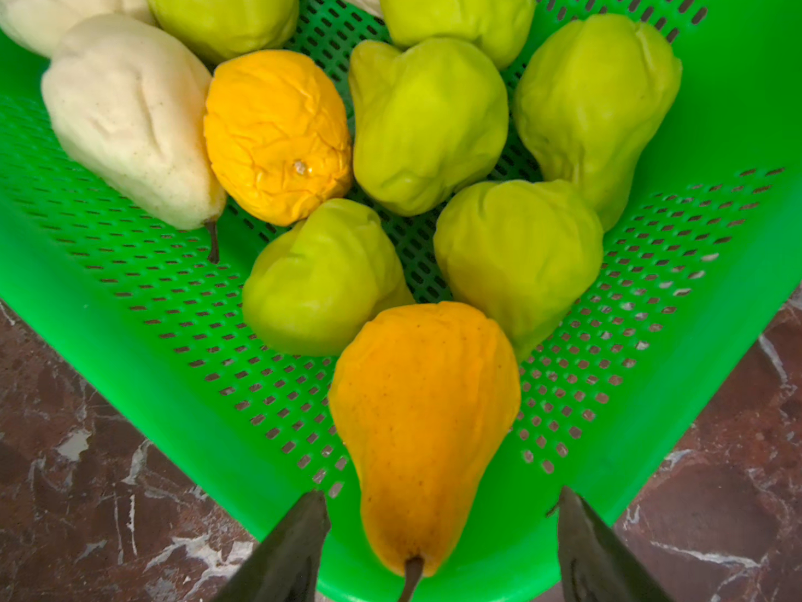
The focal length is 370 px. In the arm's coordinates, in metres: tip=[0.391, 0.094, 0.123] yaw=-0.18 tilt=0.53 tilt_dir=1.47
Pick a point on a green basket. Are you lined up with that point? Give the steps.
Green basket: at (797, 45)
Going straight down, the gripper lands at: (440, 504)
Error right in the image: about 0.125 m
Error up in the image: about 0.138 m
Image right, in the arm's axes = (cos(yaw), sin(yaw)) = (cos(-0.18), sin(-0.18)) = (0.984, -0.179)
Image up, in the arm's axes = (-sin(yaw), cos(yaw)) = (0.179, 0.984)
Move = error right * image right + error up * image up = 0.125 * (0.984, -0.179) + 0.138 * (0.179, 0.984) = (0.148, 0.113) m
Target = tip + move = (0.391, 0.094) + (0.148, 0.113) = (0.539, 0.207) m
Length of the move = sqrt(0.148^2 + 0.113^2) = 0.186 m
Lined up (within 0.02 m)? 0.186 >= 0.02, so no
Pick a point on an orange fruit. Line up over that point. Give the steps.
Orange fruit: at (276, 116)
Going straight down, the gripper lands at: (440, 504)
Error right in the image: about -0.070 m
Error up in the image: about 0.124 m
Image right, in the arm's axes = (cos(yaw), sin(yaw)) = (cos(-0.18), sin(-0.18)) = (0.984, -0.179)
Image up, in the arm's axes = (-sin(yaw), cos(yaw)) = (0.179, 0.984)
Move = error right * image right + error up * image up = -0.070 * (0.984, -0.179) + 0.124 * (0.179, 0.984) = (-0.047, 0.135) m
Target = tip + move = (0.391, 0.094) + (-0.047, 0.135) = (0.344, 0.229) m
Length of the move = sqrt((-0.047)^2 + 0.135^2) = 0.143 m
Lined up to begin with (within 0.02 m)? 0.143 >= 0.02, so no
